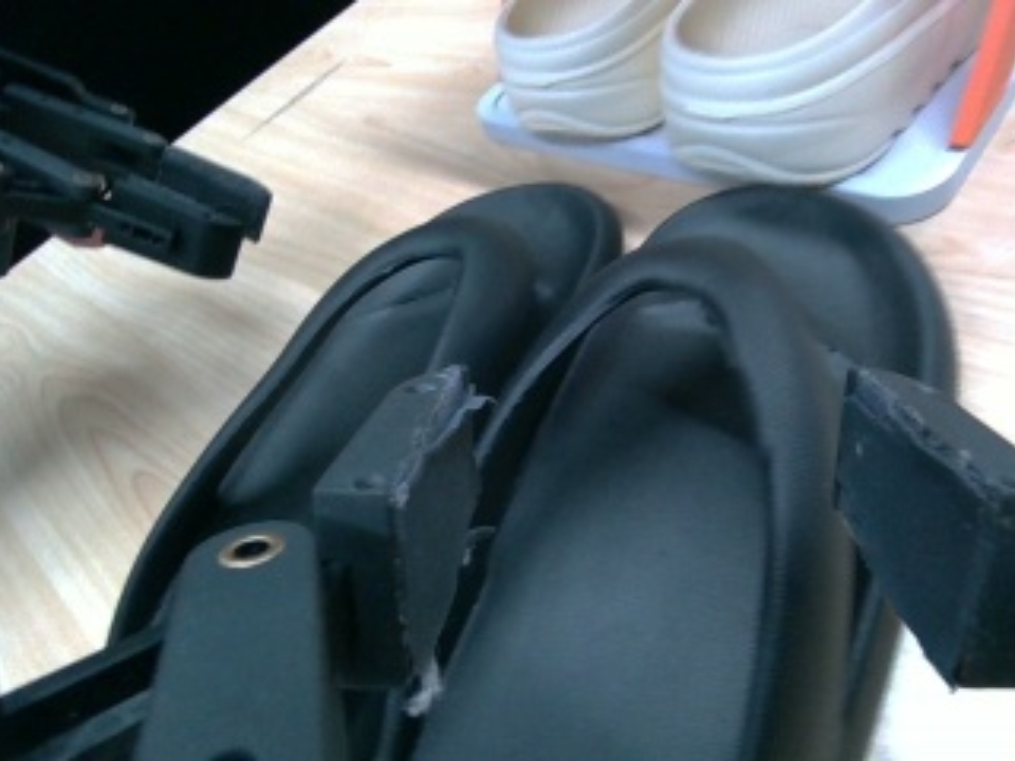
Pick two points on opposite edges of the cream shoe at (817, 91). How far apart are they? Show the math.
Physical span ≈ 10.1 cm
Endpoints: (664, 91), (934, 91)
Span in pixels = 934 - 664 = 270 px
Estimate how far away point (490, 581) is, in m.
0.191
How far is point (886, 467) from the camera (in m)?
0.087
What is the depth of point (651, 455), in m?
0.201
